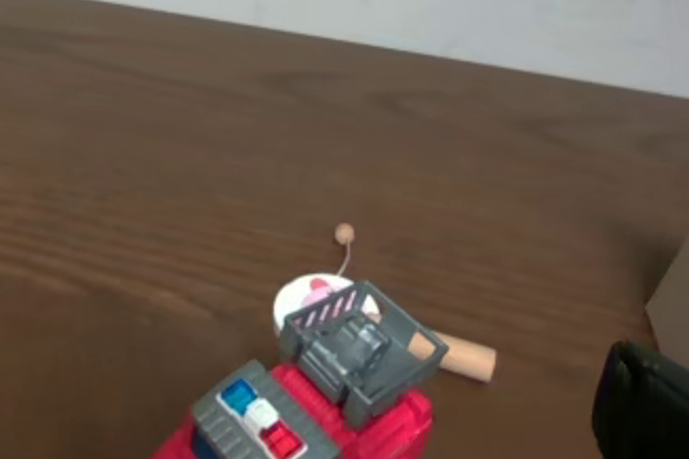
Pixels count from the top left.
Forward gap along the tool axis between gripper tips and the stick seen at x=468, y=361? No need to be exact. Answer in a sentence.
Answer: That'd be 16 cm.
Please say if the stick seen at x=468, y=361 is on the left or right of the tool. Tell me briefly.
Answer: My answer: right.
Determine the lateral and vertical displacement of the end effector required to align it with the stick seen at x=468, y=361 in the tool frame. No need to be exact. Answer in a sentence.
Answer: To line the gripper up with the stick seen at x=468, y=361 in its own frame, it should move 9 cm right and 15 cm down.
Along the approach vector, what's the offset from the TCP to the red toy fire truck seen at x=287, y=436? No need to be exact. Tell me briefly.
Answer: The red toy fire truck seen at x=287, y=436: 7 cm.
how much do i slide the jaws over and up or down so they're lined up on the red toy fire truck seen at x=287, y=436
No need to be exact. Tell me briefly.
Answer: About 1 cm right and 9 cm down.
